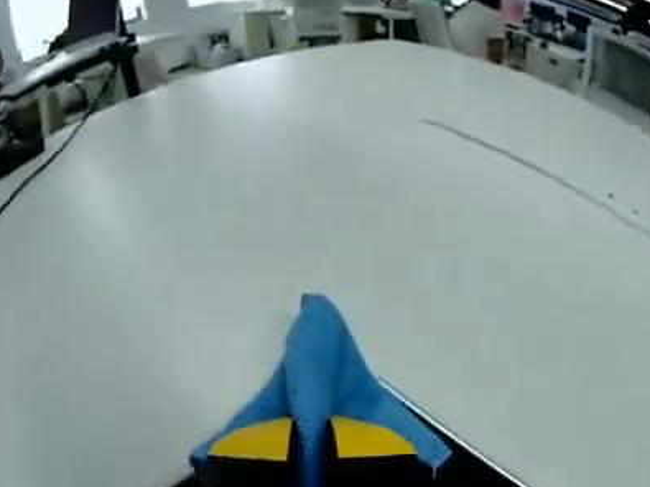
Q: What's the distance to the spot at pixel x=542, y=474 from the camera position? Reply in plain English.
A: The estimated depth of the spot at pixel x=542, y=474 from the camera is 10.4 cm.
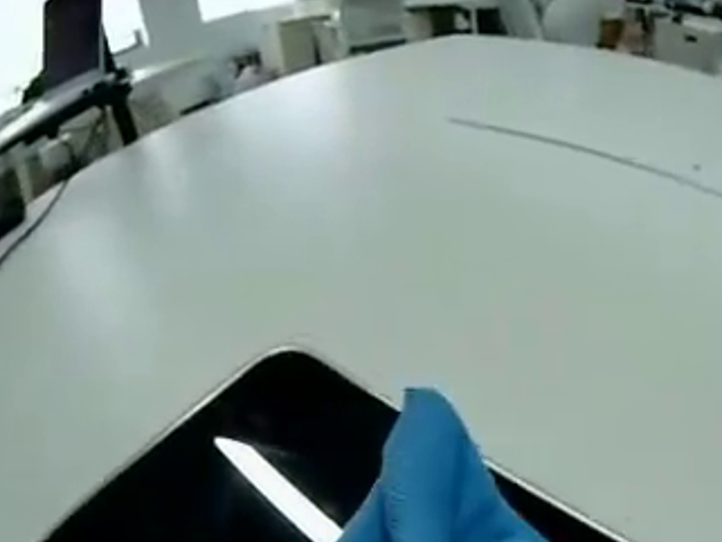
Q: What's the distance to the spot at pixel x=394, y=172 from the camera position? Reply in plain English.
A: The estimated depth of the spot at pixel x=394, y=172 from the camera is 35.4 cm.
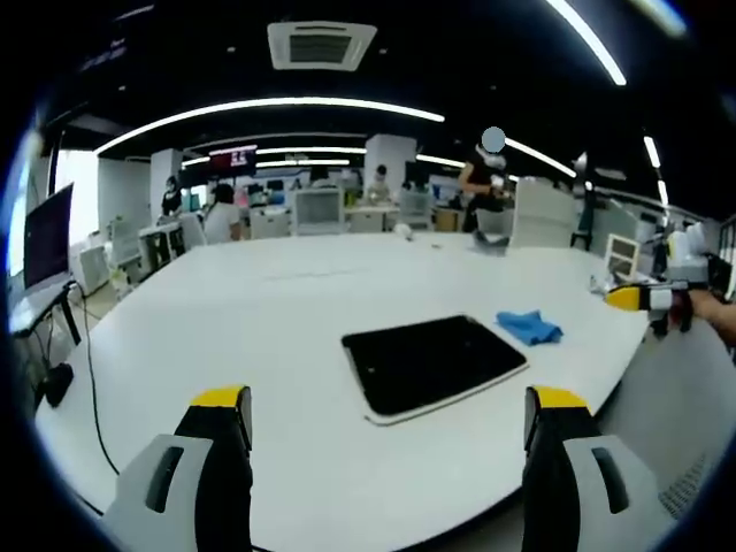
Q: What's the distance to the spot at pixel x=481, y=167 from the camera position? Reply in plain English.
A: The estimated depth of the spot at pixel x=481, y=167 from the camera is 149.1 cm.
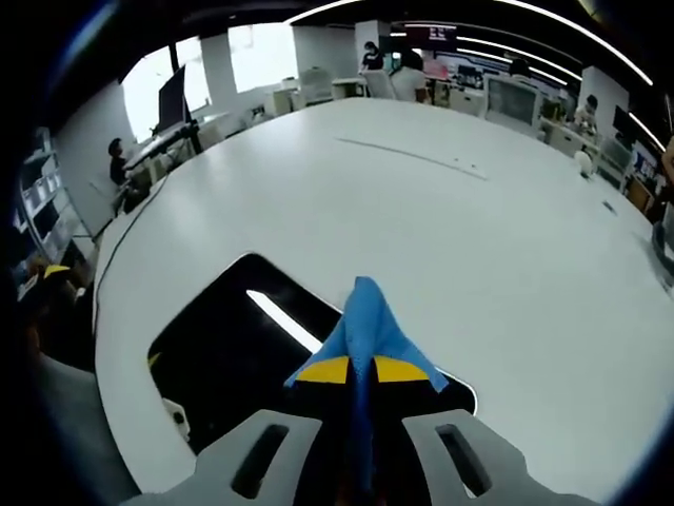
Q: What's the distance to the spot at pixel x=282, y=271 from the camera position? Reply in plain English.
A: The estimated depth of the spot at pixel x=282, y=271 from the camera is 18.1 cm.
